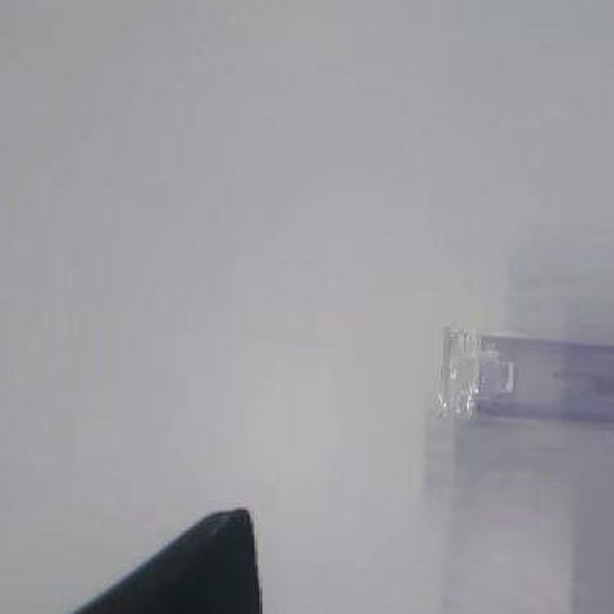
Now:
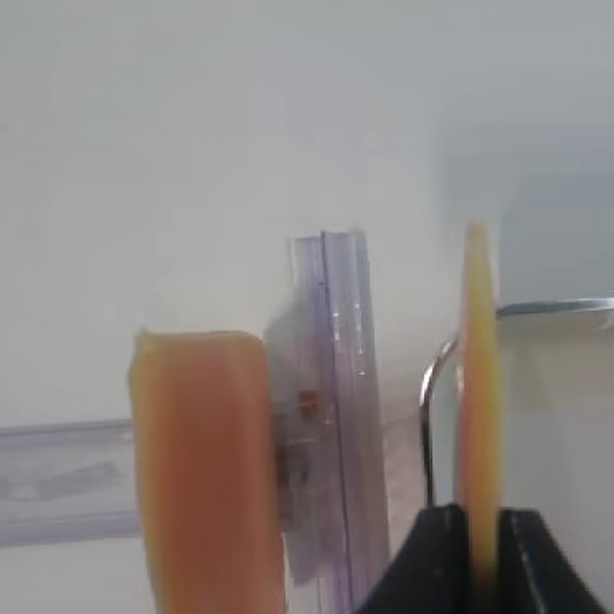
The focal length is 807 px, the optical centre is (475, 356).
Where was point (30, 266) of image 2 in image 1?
out of view
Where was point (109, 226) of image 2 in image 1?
out of view
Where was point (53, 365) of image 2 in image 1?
out of view
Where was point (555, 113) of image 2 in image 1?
out of view
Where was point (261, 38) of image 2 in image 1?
out of view
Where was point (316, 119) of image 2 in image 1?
out of view
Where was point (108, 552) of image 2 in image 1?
out of view
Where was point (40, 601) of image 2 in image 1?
out of view
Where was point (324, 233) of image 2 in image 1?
out of view
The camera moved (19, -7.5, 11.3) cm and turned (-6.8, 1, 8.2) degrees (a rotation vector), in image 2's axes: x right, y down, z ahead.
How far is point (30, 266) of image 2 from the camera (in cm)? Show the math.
In image 1: out of view, so can't triangulate
Depth ≈ 23.1 cm
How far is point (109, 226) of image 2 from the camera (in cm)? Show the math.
In image 1: out of view, so can't triangulate
Depth ≈ 23.1 cm
